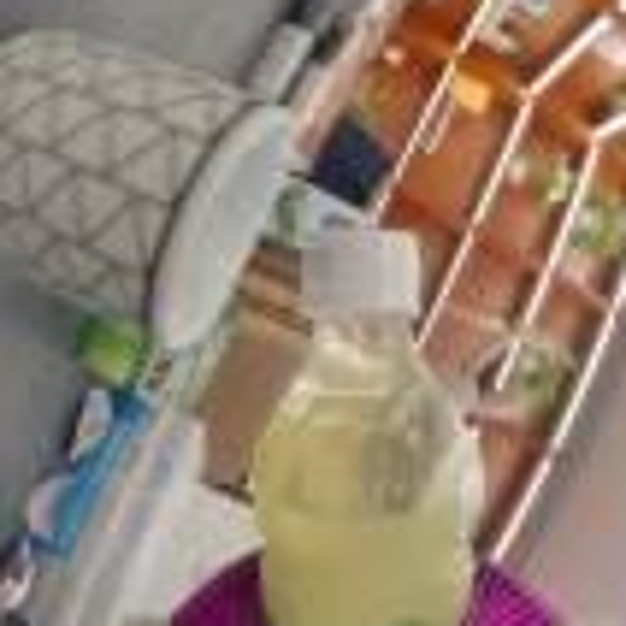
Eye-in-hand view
Work out how far the white cup near 103,162 is from the camera's viewpoint. Tell me briefly. Answer: Looks like 11 cm.
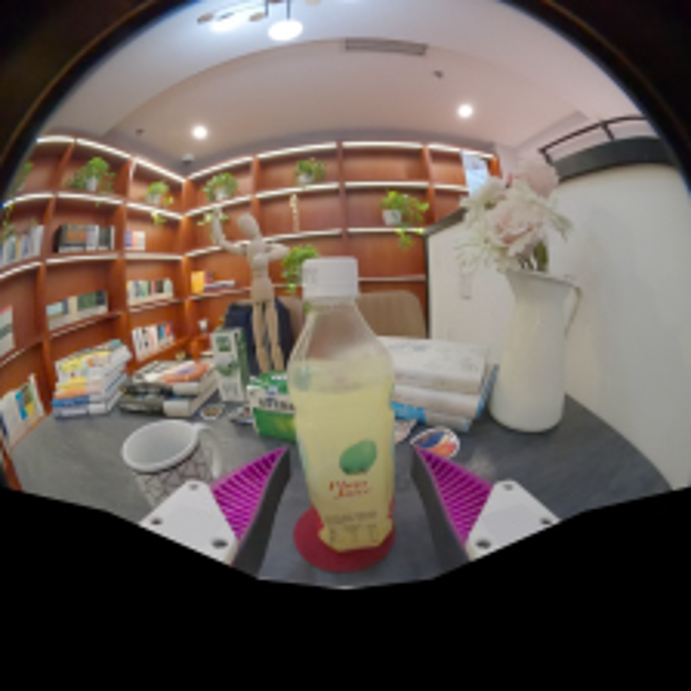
Work out how far the red coaster near 310,547 is from the camera's viewpoint. Tell me briefly. Answer: Looks like 17 cm.
